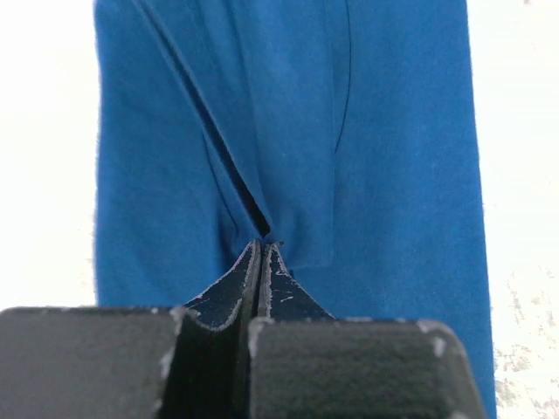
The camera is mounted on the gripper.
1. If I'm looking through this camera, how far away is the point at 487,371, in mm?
About 182 mm from the camera.
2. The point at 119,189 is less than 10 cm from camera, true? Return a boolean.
False
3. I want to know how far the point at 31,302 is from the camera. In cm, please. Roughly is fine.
Close to 20 cm.
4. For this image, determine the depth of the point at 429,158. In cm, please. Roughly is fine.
Somewhere near 20 cm.
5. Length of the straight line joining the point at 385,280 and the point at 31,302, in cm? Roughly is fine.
roughly 21 cm
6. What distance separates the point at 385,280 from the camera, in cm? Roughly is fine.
Roughly 19 cm.
